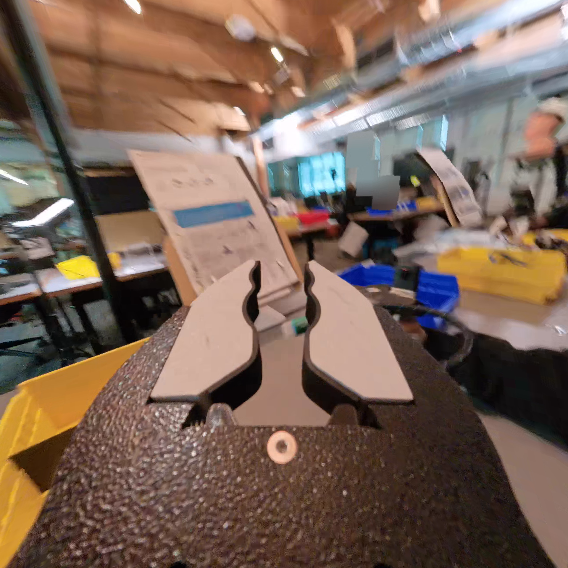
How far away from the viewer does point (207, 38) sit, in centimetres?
I'd say 368.4cm.
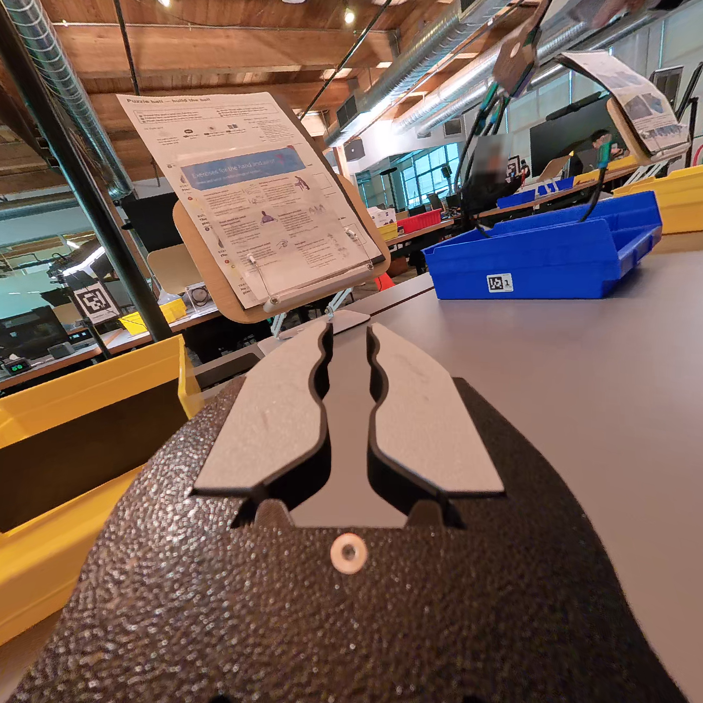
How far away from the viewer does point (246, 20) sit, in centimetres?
I'd say 348.7cm.
